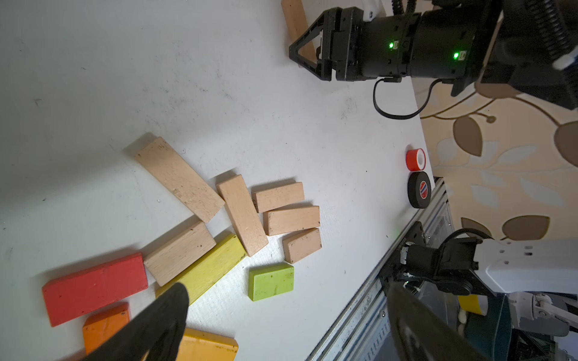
How much should the hand move in the plane normal to the approach direction to point right at the red block seen at 77,294? Give it in mm. Roughly is fine. -> Left by 163 mm and down by 56 mm.
Is the gap between the fingertips and the yellow plank seen at 201,275 smaller than 400 mm? Write 1 for yes and 0 for no. -> 1
Align with the long orange block seen at 103,324: left or right? -> Left.
Looking at this photo, what's the depth of the red block seen at 77,294? Give it in mm. Roughly is fine. -> 156 mm.
